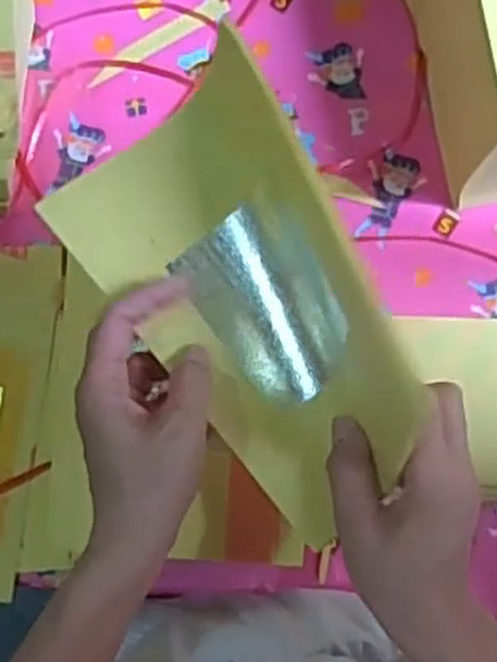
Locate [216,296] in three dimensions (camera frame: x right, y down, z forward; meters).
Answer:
(-0.018, -0.018, 0.457)

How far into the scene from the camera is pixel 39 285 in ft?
2.134

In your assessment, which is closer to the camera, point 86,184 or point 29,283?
point 86,184

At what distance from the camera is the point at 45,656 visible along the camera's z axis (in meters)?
0.365

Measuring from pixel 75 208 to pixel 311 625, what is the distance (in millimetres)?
275

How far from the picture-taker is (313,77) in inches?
27.35

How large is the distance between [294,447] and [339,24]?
39.8cm

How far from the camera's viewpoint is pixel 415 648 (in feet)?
1.289

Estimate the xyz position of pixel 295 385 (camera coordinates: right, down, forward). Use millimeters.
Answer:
(24, 29, 445)

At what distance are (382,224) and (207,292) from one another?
253mm

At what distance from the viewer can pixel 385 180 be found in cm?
67.7

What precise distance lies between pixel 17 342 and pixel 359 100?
0.329m

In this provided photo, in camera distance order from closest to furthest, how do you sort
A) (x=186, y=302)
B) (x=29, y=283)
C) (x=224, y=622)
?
(x=186, y=302)
(x=224, y=622)
(x=29, y=283)

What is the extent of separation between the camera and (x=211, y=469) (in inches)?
20.93

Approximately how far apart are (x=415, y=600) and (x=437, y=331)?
226 millimetres

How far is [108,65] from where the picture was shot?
2.264ft

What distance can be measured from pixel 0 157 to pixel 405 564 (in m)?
0.379

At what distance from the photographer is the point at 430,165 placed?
0.680m

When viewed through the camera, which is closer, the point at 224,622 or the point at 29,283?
the point at 224,622

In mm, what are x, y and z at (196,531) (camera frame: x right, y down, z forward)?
(-33, 125, 519)

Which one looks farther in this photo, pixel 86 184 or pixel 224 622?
pixel 224 622

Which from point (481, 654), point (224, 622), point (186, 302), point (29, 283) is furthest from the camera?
point (29, 283)

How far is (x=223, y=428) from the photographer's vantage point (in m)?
0.440
